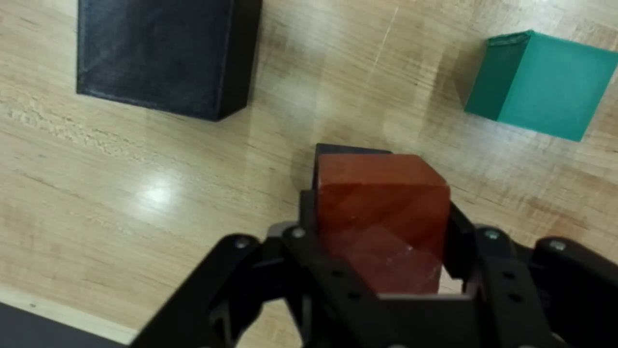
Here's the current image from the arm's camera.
Query: depth of the surface at [21, 50]
In centimetres, please. Leave out the unit.
Result: 22.7
Query: the depth at the surface at [303, 243]? In centimetres, please. Leave out the unit.
Result: 11.6
Query: I need to know: is the surface at [568, 35] over 50cm from the camera? Return a boolean.
Result: false
Query: Which is the far one, the surface at [27, 259] or the surface at [528, 126]?
Result: surface at [27, 259]
